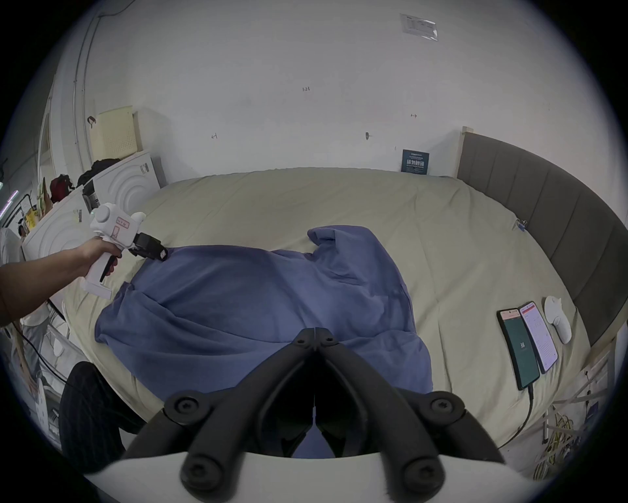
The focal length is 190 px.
What is the depth value of the point at column 332, row 295? About 27.6 cm
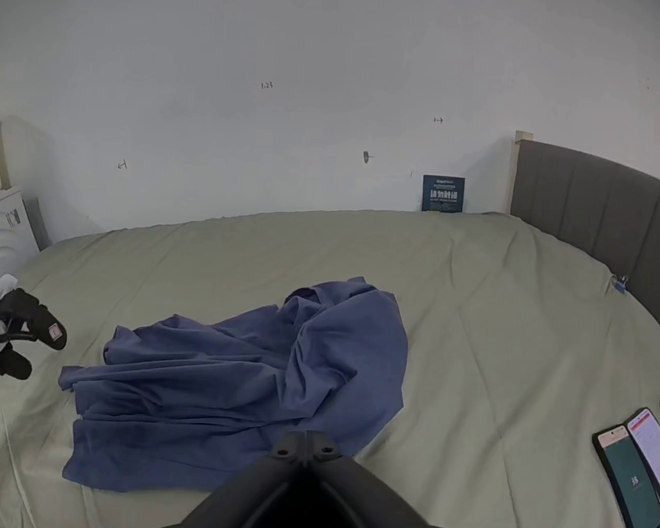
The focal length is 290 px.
What is the depth value of the point at column 464, row 314? About 44.4 cm
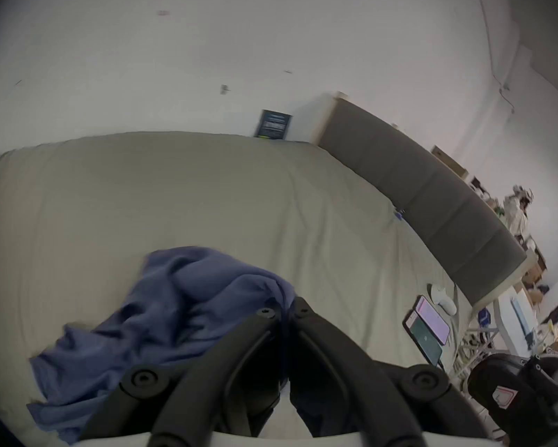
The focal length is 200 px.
What is the depth value of the point at column 139, row 80? About 48.8 cm
